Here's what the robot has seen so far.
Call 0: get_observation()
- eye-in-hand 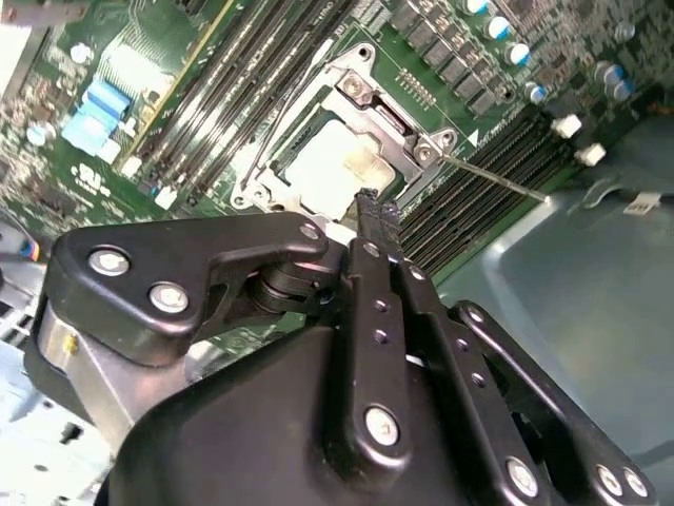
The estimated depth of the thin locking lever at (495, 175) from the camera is 20.9 cm.
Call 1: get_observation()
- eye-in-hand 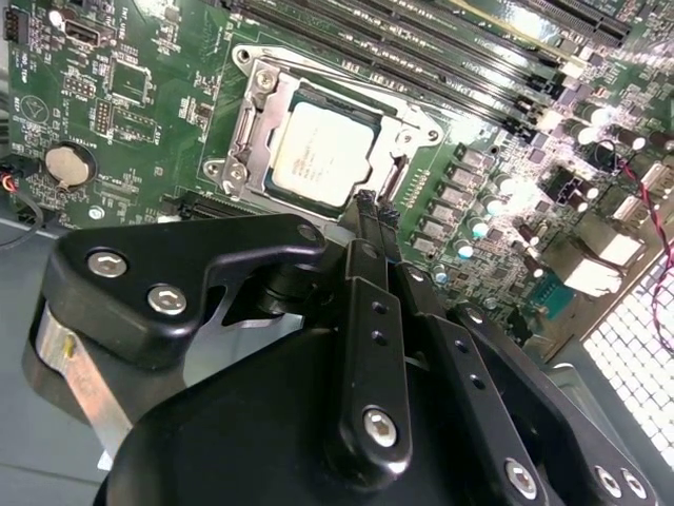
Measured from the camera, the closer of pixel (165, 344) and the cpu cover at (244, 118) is pixel (165, 344).
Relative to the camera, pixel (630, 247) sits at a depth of 20.1 cm.
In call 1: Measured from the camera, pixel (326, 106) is 18.9 cm away.
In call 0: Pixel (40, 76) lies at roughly 18.6 cm from the camera.
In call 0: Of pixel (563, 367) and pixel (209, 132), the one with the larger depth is pixel (209, 132).
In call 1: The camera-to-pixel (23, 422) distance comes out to 25.7 cm.
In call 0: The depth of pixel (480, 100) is 18.6 cm.
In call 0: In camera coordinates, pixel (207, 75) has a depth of 18.4 cm.
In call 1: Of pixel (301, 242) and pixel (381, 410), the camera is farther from pixel (301, 242).
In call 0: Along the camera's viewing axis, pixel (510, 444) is 7.0 cm out.
